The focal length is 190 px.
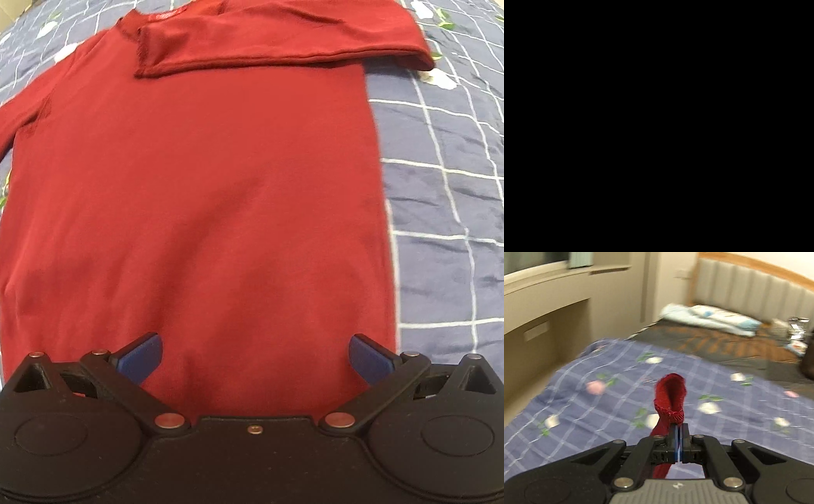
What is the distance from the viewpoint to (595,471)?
6.5cm

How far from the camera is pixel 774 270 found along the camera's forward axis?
1.181m

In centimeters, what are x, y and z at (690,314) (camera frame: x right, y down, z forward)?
(21.0, -43.4, 121.4)

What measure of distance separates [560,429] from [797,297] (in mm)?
1792

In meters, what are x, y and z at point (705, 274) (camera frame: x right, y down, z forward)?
(0.384, -0.920, 1.428)

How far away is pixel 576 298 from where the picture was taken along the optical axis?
1035 mm

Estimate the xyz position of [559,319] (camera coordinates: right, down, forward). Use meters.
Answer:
(-0.842, -0.483, 1.345)

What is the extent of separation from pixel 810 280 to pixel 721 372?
1.419 m

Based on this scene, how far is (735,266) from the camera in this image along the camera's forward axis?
1287 mm

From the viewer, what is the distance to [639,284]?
1.612 m

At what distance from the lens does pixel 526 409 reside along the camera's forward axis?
0.456 m

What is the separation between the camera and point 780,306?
125.4cm

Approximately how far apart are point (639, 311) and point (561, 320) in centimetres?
78.1

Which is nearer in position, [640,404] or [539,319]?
[640,404]

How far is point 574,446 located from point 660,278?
1.965 m

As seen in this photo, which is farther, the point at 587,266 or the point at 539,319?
the point at 587,266

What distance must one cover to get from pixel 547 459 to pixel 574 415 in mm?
151

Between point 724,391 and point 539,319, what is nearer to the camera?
point 724,391

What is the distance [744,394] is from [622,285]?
4.316ft

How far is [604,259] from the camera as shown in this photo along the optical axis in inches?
55.92

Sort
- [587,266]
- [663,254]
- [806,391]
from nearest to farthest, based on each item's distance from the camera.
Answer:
[806,391] → [587,266] → [663,254]

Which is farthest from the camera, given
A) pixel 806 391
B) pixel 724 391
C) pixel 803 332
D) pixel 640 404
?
pixel 803 332

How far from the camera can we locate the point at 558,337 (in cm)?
145.6
